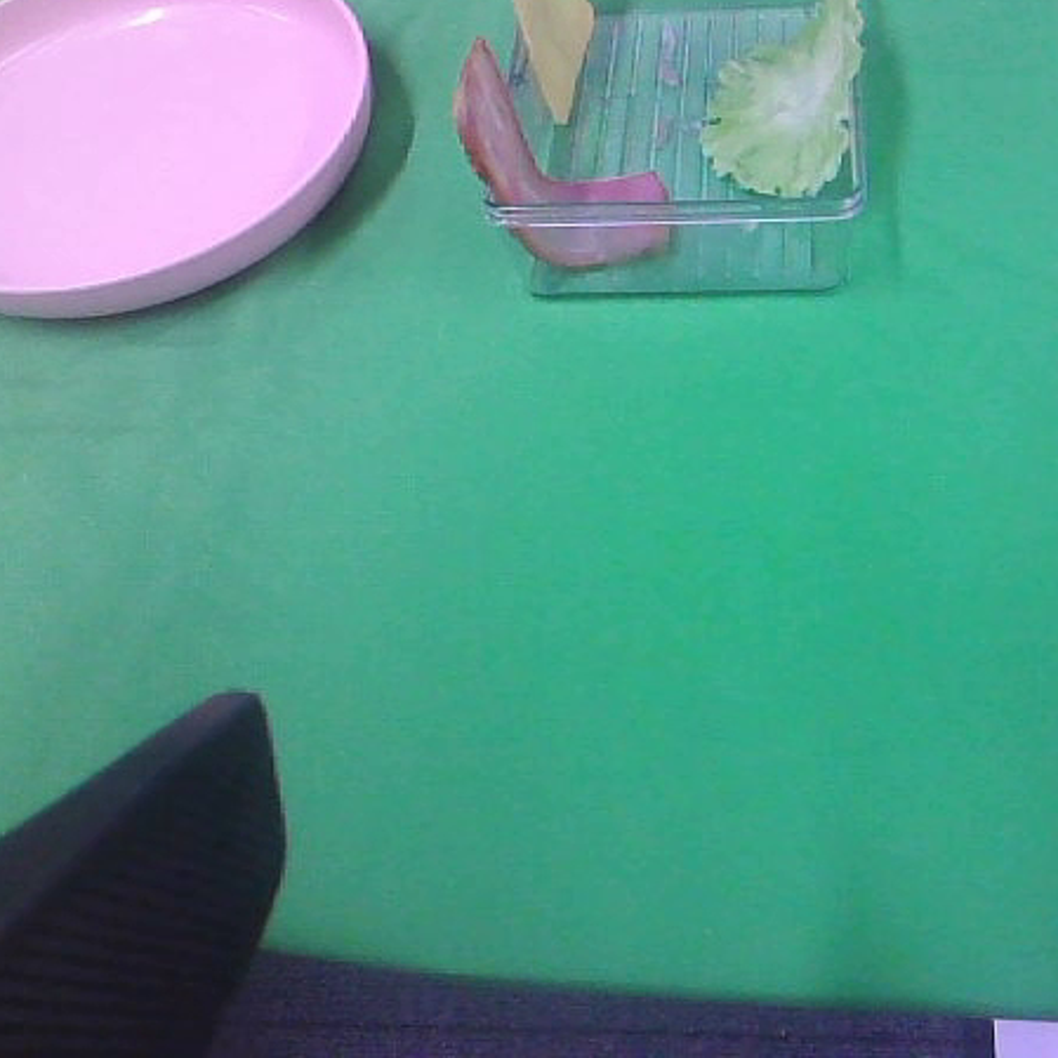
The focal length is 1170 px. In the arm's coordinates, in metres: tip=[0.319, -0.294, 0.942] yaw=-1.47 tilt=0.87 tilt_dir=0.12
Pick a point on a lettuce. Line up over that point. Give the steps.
Lettuce: at (778, 109)
Spot straight below the gripper: (701, 970)
Gap right in the image ≈ 0.034 m
Gap up in the image ≈ 0.330 m
Image right, in the arm's axes = (cos(yaw), sin(yaw)) = (cos(-1.47), sin(-1.47)) = (0.101, -0.995)
Image up, in the arm's axes = (-sin(yaw), cos(yaw)) = (0.995, 0.101)
Move = gap right × image right + gap up × image up = 0.034 × (0.101, -0.995) + 0.330 × (0.995, 0.101) = (0.332, 0.000) m
Goal = tip + move = (0.319, -0.294) + (0.332, 0.000) = (0.651, -0.294) m
Length of the move = √(0.332² + 0.000²) = 0.332 m
Already lined up (within 0.02 m)? 0.332 ≥ 0.02, so no
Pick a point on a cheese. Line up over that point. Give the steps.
Cheese: at (552, 8)
Spot straight below the gripper: (701, 970)
Gap right in the image ≈ -0.058 m
Gap up in the image ≈ 0.368 m
Image right, in the arm's axes = (cos(yaw), sin(yaw)) = (cos(-1.47), sin(-1.47)) = (0.101, -0.995)
Image up, in the arm's axes = (-sin(yaw), cos(yaw)) = (0.995, 0.101)
Move = gap right × image right + gap up × image up = -0.058 × (0.101, -0.995) + 0.368 × (0.995, 0.101) = (0.360, 0.095) m
Goal = tip + move = (0.319, -0.294) + (0.360, 0.095) = (0.679, -0.199) m
Length of the move = √(0.360² + 0.095²) = 0.372 m
Already lined up (within 0.02 m)? 0.372 ≥ 0.02, so no
